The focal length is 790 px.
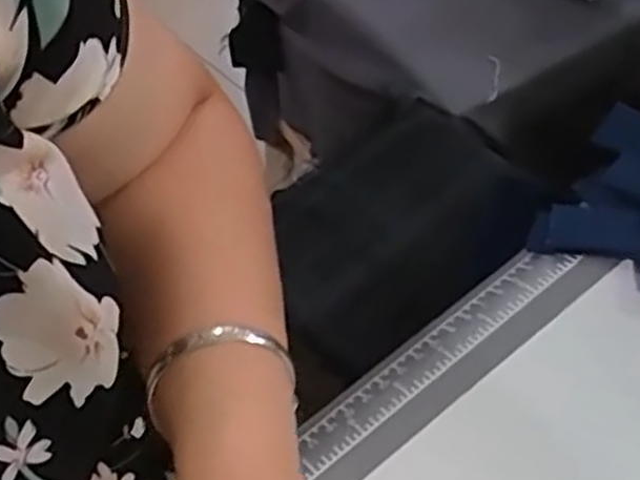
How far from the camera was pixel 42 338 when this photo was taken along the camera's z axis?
0.759 ft

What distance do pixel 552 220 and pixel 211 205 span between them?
0.526 ft

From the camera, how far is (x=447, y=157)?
2.413ft

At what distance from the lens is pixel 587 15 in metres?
0.90

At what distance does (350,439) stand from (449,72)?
58.0cm

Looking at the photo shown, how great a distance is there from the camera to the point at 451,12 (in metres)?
0.90

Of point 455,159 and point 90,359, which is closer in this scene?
point 90,359

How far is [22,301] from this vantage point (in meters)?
0.22

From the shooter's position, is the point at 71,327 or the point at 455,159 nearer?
the point at 71,327

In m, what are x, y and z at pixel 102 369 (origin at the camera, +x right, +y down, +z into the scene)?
(-0.068, 0.041, 0.246)

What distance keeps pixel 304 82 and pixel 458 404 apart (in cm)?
83.1

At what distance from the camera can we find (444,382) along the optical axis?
32.5cm

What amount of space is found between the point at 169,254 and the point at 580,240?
18.4 cm

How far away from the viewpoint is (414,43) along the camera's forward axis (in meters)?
0.85

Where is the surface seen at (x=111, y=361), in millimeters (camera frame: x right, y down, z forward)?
(-66, 39, 247)

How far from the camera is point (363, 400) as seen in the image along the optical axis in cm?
33.6

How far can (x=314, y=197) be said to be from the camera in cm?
74.2

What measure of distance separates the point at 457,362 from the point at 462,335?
1.9cm

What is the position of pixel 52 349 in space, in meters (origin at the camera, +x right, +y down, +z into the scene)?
(-0.080, 0.033, 0.234)

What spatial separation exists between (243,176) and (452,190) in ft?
1.23
